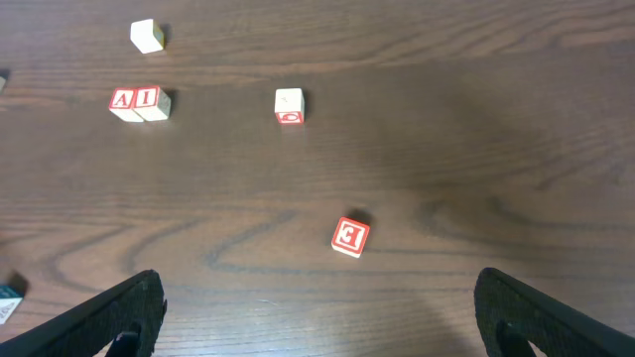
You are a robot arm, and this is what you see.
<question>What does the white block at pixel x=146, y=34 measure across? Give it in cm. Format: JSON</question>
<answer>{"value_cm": 4}</answer>
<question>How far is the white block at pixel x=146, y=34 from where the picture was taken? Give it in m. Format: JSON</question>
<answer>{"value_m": 0.43}</answer>
